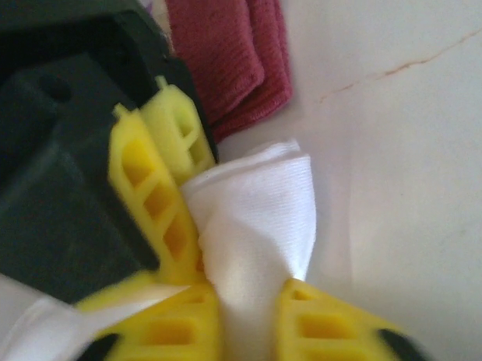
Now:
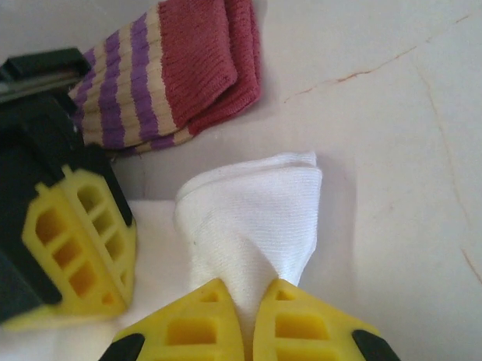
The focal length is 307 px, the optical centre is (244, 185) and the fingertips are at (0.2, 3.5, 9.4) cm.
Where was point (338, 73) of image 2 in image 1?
[386, 64]
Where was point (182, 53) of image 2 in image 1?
[196, 48]
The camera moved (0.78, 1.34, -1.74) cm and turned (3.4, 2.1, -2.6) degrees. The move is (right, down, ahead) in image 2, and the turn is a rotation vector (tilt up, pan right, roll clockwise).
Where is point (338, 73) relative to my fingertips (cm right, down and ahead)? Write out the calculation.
Same point in image 1: (386, 64)
Lens distortion: small
Without the rotation = (386, 64) rotated by (-3.4, -2.1, 2.6) degrees = (375, 92)
Shift in x = 375 − 338 = 37 px
Pixels from centre = 375 − 244 = 131 px
Depth = (focal length × move right − pixels from centre × move ahead) / shift = (307 × 0.78 − 131 × (-1.74)) / 37 = (239.46 − (-227.94)) / 37 = 467.4 / 37 = 12.6 cm
Right of the camera = (x − centre x) × depth / focal length = (338 − 244) × 12.6 / 307 = 3.9 cm
Down from the camera = (y − centre y) × depth / focal length = (73 − 185) × 12.6 / 307 = -4.6 cm
From the fingertips = (right, down, depth) − fingertips = (3.9, -4.6, 12.6) − (0.2, 3.5, 9.4) = (3.7, -8.1, 3.2) cm
If I closed now, would that point be between the fingertips? no
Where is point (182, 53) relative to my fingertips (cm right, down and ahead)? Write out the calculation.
Same point in image 1: (196, 48)
Lens distortion: small
Without the rotation = (196, 48) rotated by (-3.4, -2.1, 2.6) degrees = (191, 66)
Shift in y = 66 − 53 = 13 px
Pixels from centre = 66 − 185 = -119 px
Depth = (focal length × move down − pixels from centre × move ahead) / shift = (307 × 1.34 − (-119) × (-1.74)) / 13 = (411.38 − 207.06) / 13 = 204.32 / 13 = 15.7 cm
Right of the camera = (x − centre x) × depth / focal length = (182 − 244) × 15.7 / 307 = -3.2 cm
Down from the camera = (y − centre y) × depth / focal length = (53 − 185) × 15.7 / 307 = -6.8 cm
From the fingertips = (right, down, depth) − fingertips = (-3.2, -6.8, 15.7) − (0.2, 3.5, 9.4) = (-3.4, -10.3, 6.3) cm
If I closed now, would that point be between the fingertips? no
